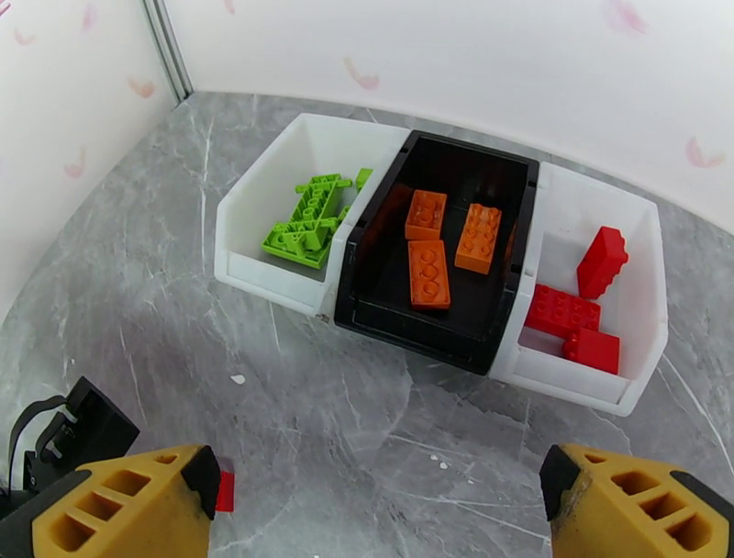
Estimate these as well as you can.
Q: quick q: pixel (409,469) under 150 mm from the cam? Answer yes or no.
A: No.
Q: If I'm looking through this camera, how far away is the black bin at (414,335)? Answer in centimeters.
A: 27.0 cm.
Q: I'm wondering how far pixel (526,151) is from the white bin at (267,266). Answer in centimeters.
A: 33.5 cm.
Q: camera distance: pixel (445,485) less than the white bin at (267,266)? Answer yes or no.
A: Yes.
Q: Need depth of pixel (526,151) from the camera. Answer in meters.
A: 0.429 m.
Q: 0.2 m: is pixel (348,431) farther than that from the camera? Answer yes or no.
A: Yes.
